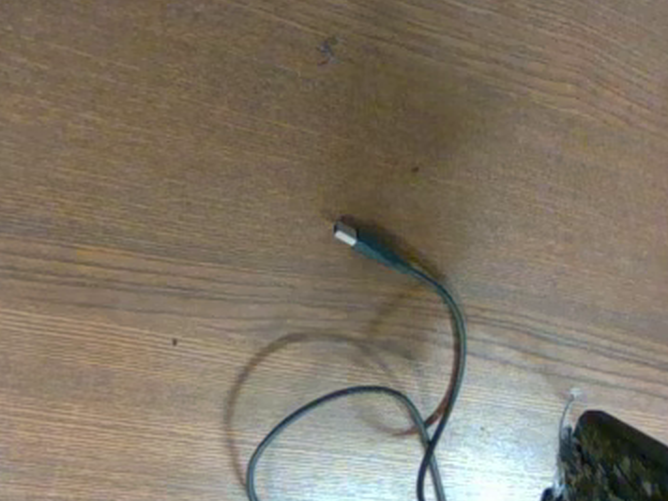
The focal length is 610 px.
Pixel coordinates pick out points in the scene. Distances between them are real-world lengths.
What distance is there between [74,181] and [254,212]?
0.095 metres

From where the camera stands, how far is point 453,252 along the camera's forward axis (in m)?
0.376

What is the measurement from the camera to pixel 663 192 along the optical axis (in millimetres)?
423

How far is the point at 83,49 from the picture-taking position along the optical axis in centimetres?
29.3

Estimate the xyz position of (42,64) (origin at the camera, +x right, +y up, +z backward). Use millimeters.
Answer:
(-145, 92, -288)

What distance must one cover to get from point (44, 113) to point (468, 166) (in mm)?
240

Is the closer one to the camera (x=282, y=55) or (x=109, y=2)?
(x=109, y=2)

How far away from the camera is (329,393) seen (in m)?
0.361

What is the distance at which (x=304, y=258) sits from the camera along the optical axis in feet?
1.133

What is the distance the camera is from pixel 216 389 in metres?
0.338

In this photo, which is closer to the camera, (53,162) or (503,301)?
(53,162)

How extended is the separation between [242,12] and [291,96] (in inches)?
2.03

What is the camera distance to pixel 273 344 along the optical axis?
34.6cm

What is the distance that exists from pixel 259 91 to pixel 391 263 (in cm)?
12.4

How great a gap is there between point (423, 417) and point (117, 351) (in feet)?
0.616

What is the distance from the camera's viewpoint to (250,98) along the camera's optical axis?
1.063ft

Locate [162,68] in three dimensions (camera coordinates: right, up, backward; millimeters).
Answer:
(-89, 94, -307)

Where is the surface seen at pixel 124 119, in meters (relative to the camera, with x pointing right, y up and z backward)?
(-0.108, 0.068, -0.304)

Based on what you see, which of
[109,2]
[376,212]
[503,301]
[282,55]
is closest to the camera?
[109,2]

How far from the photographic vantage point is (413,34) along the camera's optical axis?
0.350m

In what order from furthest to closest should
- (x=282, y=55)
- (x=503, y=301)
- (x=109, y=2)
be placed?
(x=503, y=301), (x=282, y=55), (x=109, y=2)

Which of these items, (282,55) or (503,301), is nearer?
(282,55)

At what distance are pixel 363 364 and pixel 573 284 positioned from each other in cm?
15.1
